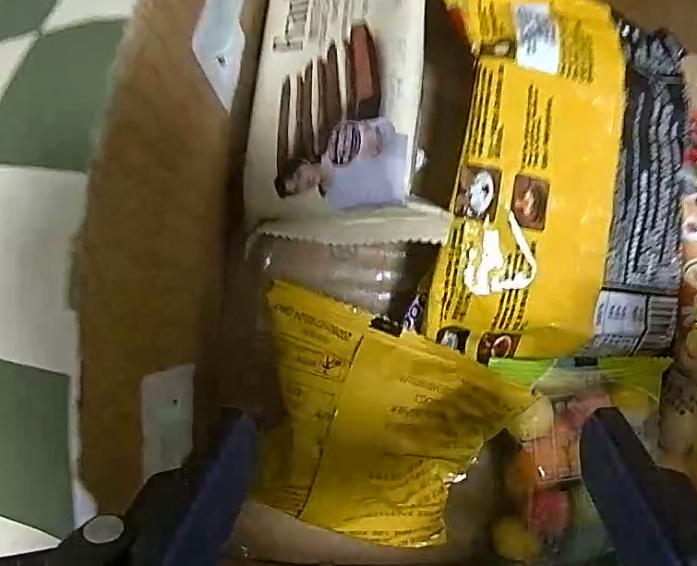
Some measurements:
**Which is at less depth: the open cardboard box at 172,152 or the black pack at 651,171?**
open cardboard box

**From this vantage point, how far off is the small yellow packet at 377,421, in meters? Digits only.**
0.15

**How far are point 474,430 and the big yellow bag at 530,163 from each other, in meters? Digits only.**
0.08

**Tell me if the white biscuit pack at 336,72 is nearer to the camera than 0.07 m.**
No

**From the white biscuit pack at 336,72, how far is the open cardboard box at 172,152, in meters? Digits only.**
0.06

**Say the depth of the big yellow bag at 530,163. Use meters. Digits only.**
0.17

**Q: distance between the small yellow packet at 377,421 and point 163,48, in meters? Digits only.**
0.11

